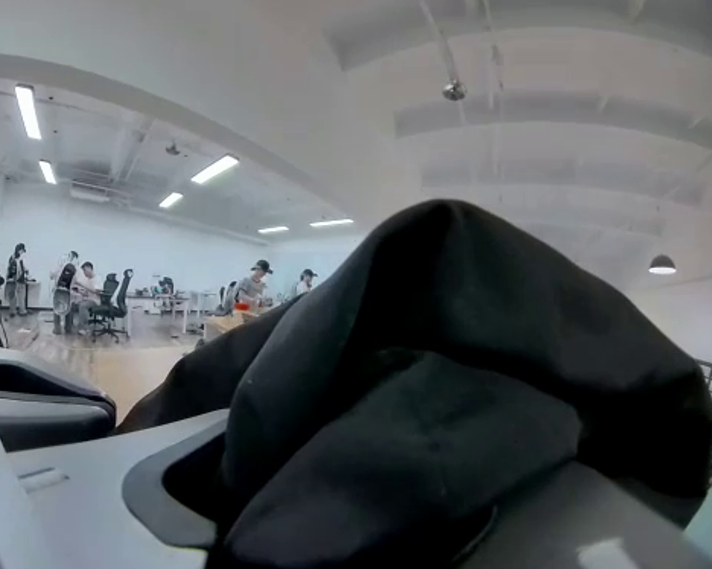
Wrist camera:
Q1. distance camera pixel (300,137)
Use m.
A1. ~1.66 m

Q2. Check whether pixel (113,318) lies at a greater depth than pixel (317,137). (Y/N)
A2. Y

Q3. In this picture, how far from the camera is pixel (399,142) (m)?
A3. ~3.29 m

Q4. Would you say pixel (493,201) lies more than 10 m from where the camera is? (Y/N)
A4. N

